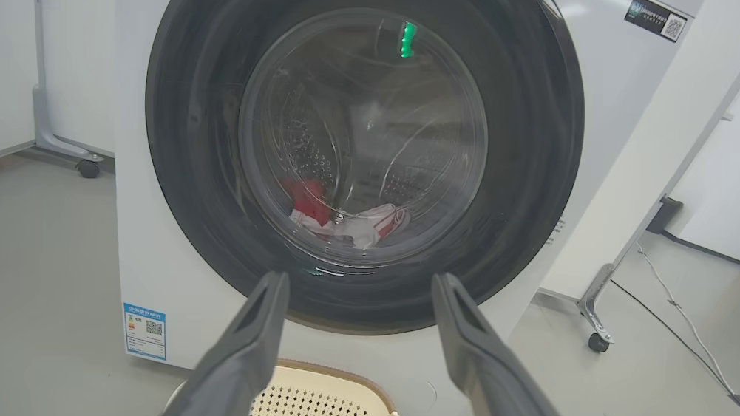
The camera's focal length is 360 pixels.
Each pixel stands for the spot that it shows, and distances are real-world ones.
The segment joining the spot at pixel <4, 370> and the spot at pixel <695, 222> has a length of 348.3 cm.
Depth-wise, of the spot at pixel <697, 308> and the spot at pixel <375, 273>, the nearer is the spot at pixel <375, 273>.
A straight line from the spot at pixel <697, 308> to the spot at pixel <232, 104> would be 208.4 cm long.
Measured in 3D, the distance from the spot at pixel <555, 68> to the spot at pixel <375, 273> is 28.4 cm.
